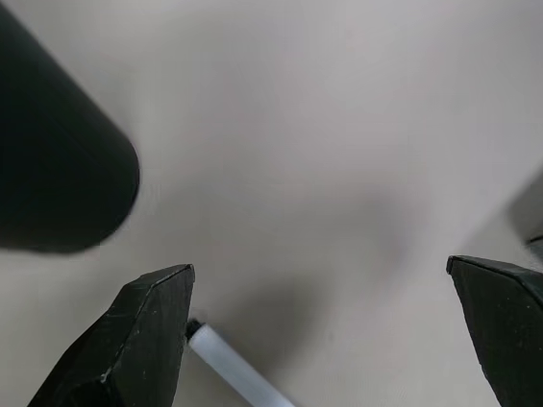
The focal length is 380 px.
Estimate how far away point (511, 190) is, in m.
0.144
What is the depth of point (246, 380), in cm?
13.8
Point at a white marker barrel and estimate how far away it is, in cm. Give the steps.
Pixel: (251, 388)
Endpoints: (246, 400), (266, 379)
Span in pixels = √((266 − 246)² + (400 − 379)²) = 29 px
True span ≈ 1.0 cm
Distance from the camera = focal length × true span / span in pixels = 380 × 1.0 / 29 = 13.1 cm
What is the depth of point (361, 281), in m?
0.140
